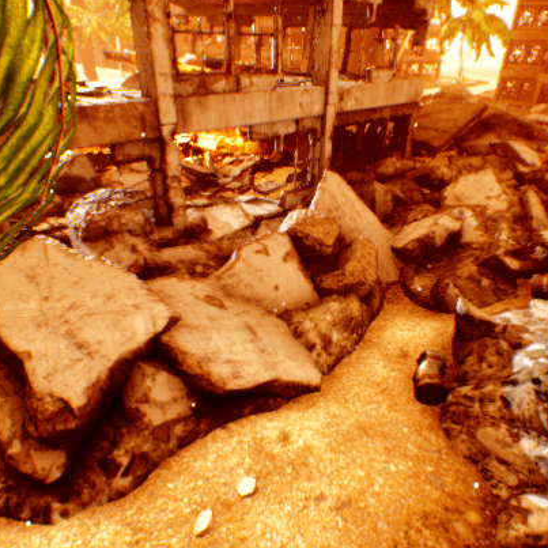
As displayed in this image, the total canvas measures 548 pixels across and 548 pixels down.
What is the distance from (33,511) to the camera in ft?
18.5

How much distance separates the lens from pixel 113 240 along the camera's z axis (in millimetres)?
8755

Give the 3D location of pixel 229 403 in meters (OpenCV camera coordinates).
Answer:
(-0.69, 2.03, 6.81)

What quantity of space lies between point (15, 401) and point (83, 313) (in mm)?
1440

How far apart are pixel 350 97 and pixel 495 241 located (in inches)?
223

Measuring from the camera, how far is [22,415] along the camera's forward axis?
5.92 metres

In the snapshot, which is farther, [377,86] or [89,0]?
[89,0]

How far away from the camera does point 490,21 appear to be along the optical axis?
2898cm

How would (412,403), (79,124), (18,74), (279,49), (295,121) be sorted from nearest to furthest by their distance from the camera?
(18,74), (412,403), (79,124), (279,49), (295,121)

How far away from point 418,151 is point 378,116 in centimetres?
496

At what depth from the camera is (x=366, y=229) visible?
10991mm

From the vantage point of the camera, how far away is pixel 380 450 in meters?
6.23

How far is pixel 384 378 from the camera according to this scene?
7.65 meters

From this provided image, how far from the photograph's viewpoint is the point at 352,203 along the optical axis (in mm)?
11315

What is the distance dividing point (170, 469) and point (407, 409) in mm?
3818

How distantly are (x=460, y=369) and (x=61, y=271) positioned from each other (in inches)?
272

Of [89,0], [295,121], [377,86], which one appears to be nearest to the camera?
[295,121]

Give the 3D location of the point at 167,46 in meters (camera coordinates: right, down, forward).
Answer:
(-1.91, -4.15, 8.25)

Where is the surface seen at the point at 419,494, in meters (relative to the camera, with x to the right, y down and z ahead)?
(1.96, 2.95, 5.62)

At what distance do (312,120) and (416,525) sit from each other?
978 cm

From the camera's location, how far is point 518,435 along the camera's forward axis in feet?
19.9

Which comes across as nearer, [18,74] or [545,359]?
[18,74]
